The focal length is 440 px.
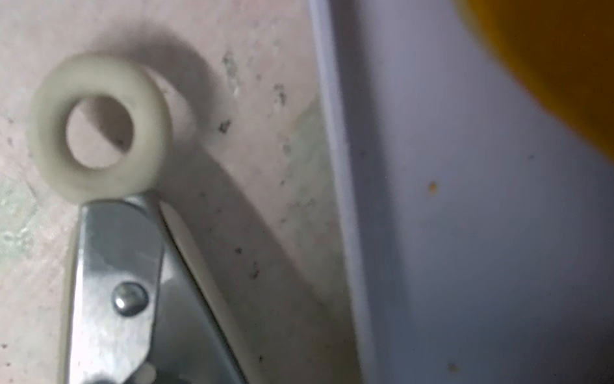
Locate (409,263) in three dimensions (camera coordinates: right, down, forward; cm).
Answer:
(1.9, 1.4, 9.6)

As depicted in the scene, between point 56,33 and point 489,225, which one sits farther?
point 489,225

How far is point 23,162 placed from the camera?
79 millimetres

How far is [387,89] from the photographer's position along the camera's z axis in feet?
0.28

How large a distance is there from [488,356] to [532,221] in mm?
29

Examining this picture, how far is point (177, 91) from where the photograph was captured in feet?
0.27

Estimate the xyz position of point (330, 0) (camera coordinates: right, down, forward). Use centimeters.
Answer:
(0.3, -2.9, 8.1)

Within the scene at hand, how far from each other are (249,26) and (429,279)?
0.06m

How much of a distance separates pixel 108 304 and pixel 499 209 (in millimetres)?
75

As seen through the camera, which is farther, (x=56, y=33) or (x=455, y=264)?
(x=455, y=264)

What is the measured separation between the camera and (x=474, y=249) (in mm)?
97

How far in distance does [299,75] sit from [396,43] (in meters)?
0.02

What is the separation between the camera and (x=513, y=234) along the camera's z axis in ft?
0.32

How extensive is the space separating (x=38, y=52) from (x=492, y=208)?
90mm

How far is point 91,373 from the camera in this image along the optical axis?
6.6 cm

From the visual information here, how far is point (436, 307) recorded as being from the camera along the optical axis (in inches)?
3.92

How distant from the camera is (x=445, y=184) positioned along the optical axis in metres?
0.09

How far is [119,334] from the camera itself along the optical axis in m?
0.07

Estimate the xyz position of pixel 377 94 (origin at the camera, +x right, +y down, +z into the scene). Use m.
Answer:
(0.011, -0.016, 0.086)

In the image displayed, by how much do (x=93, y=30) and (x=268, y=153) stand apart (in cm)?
3.8
